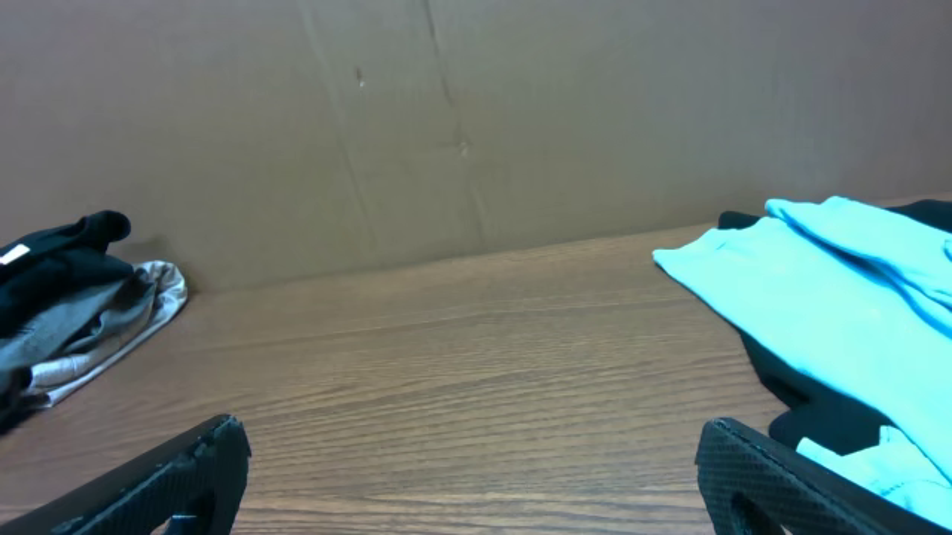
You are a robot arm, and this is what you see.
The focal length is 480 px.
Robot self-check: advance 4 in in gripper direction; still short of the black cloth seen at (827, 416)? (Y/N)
Y

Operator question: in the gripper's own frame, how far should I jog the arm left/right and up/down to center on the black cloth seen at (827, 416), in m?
In the gripper frame, pointing the fingers straight at the black cloth seen at (827, 416) calls for a shift of 0.205 m to the right and 0.123 m down.

